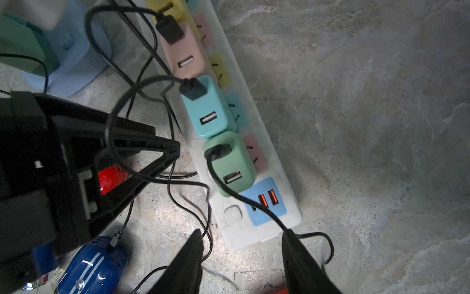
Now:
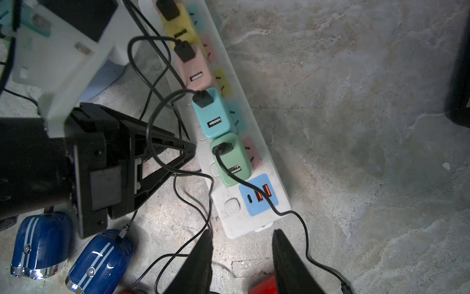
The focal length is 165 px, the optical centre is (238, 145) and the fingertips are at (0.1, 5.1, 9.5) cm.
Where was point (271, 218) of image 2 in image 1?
[277, 229]
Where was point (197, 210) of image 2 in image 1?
[195, 216]
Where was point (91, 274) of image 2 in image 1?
[80, 286]
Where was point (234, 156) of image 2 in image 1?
[232, 160]
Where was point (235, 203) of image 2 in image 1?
[236, 211]
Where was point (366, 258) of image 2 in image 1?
[388, 272]
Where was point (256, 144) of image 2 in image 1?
[260, 142]
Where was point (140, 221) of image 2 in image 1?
[134, 227]
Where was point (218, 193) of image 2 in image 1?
[216, 199]
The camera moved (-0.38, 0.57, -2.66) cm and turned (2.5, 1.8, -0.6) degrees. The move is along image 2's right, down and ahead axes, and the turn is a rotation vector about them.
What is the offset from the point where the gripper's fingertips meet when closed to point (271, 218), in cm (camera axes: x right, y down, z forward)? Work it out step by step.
Match in image 1: (277, 229)
Lens distortion: small
Corrected for the turn = (277, 229) rotated by (-2.5, -1.8, 0.6) degrees = (271, 238)
Shift in y = 238 − 218 = 20 px
Pixels from centre = 238 − 145 = 93 px
Depth = (focal length × move down − pixels from centre × move ahead) ÷ shift = (165 × 0.57 − 93 × (-2.66)) ÷ 20 = (94.05 − (-247.38)) ÷ 20 = 341.43 ÷ 20 = 17.1 cm
Right of the camera ≈ 3.4 cm
Down from the camera ≈ 7.1 cm
Offset = (right, down, depth) − fingertips = (3.4, 7.1, 17.1) − (0.1, 5.1, 9.5) = (3.3, 2.0, 7.6) cm
Between the fingers? no
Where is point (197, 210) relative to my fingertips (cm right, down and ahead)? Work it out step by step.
Match in image 1: (195, 216)
Lens distortion: small
Corrected for the turn = (195, 216) rotated by (-2.5, -1.8, 0.6) degrees = (188, 225)
Shift in y = 225 − 210 = 15 px
Pixels from centre = 225 − 145 = 80 px
Depth = (focal length × move down − pixels from centre × move ahead) ÷ shift = (165 × 0.57 − 80 × (-2.66)) ÷ 15 = (94.05 − (-212.8)) ÷ 15 = 306.85 ÷ 15 = 20.5 cm
Right of the camera ≈ -5.1 cm
Down from the camera ≈ 7.6 cm
Offset = (right, down, depth) − fingertips = (-5.1, 7.6, 20.5) − (0.1, 5.1, 9.5) = (-5.2, 2.5, 11.0) cm
Between the fingers? no
